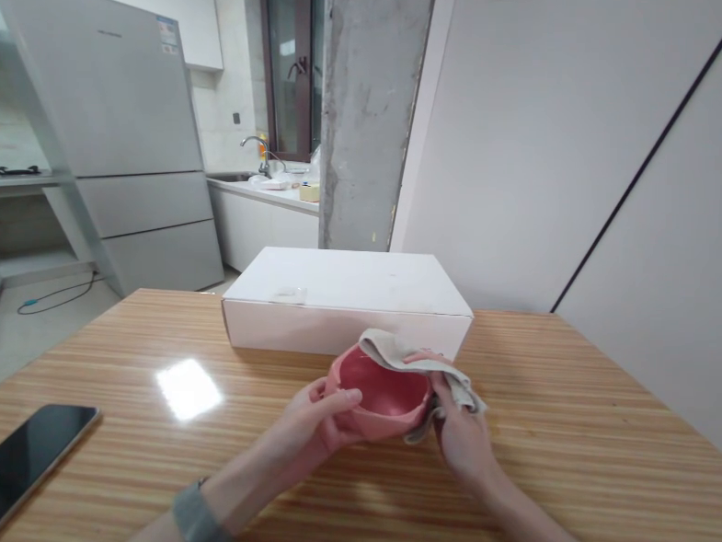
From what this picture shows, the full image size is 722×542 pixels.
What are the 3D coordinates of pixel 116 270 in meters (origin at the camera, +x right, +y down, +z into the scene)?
(-1.259, 0.003, 1.329)

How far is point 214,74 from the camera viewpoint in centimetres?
176.8

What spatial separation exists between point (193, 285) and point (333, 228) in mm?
1172

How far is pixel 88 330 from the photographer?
1.514ft

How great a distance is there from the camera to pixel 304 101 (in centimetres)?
165.5

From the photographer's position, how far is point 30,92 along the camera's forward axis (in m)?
0.787

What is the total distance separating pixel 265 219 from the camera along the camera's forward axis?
131.9 cm

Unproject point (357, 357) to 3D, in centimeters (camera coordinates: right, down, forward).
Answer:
(-0.8, 13.9, 37.5)

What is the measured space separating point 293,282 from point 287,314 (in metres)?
0.073

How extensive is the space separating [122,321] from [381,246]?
60.6cm

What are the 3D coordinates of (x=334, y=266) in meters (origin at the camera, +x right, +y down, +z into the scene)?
(-0.049, -0.011, 0.511)

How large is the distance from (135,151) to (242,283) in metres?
1.237

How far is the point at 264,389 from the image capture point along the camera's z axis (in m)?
0.389

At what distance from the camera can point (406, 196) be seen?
28.54 inches

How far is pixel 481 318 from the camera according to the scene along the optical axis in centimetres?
60.7

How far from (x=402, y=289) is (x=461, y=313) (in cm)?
8.9

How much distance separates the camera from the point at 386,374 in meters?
0.356
